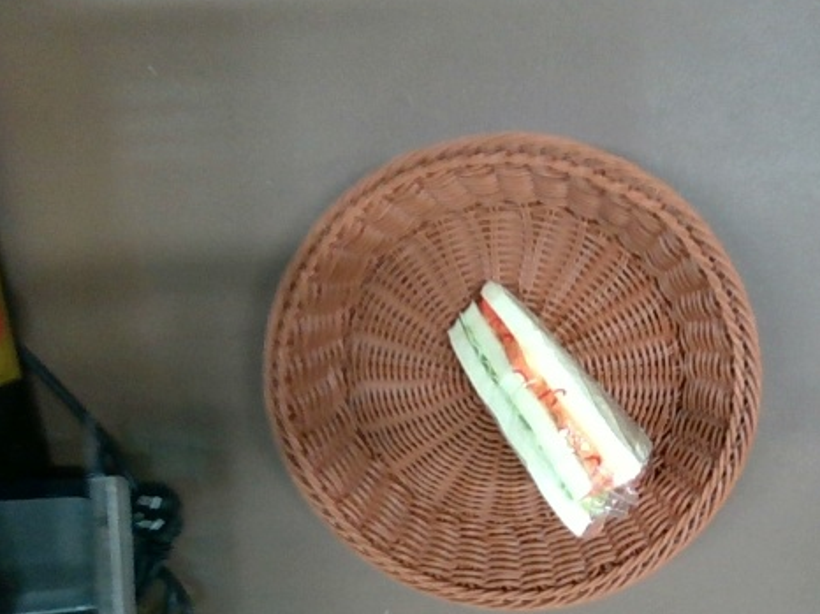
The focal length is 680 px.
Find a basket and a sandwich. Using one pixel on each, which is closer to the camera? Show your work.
Basket: pixel (321, 465), depth ≈ 43.6 cm
Sandwich: pixel (551, 416), depth ≈ 36.3 cm
Depths: 36.3 < 43.6
Closer: sandwich
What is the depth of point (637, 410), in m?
0.44
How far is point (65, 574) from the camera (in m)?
0.45
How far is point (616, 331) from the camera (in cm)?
42.8
